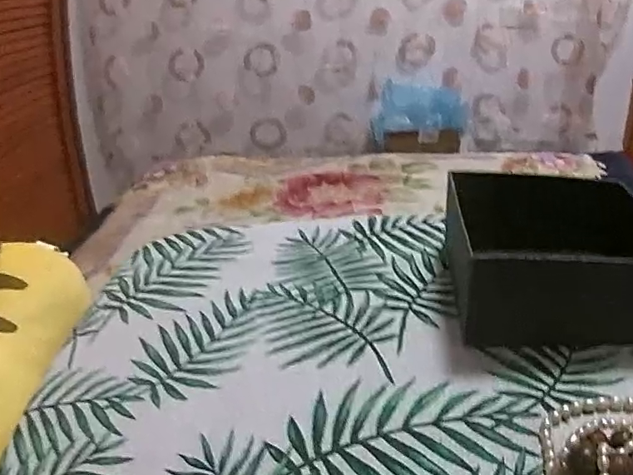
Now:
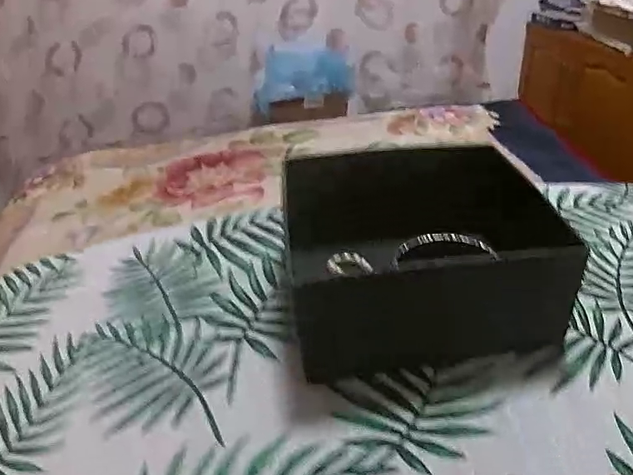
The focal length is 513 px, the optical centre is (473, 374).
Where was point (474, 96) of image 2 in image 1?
[581, 146]
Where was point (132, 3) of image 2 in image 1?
[255, 21]
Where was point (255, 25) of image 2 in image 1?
[374, 56]
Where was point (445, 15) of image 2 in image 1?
[556, 63]
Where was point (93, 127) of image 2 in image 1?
[210, 135]
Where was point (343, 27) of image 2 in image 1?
[458, 67]
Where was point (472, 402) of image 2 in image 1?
[599, 376]
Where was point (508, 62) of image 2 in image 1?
[614, 115]
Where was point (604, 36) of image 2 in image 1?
out of view
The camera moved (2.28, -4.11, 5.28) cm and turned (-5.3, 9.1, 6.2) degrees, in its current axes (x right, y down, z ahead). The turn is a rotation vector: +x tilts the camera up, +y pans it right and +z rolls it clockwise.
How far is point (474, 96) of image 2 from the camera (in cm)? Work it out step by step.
Same point in image 1: (581, 146)
Lens distortion: too large to triangulate
Depth ≈ 202.6 cm
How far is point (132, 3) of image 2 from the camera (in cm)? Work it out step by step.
Same point in image 1: (255, 21)
Lens distortion: too large to triangulate
Depth ≈ 117.3 cm
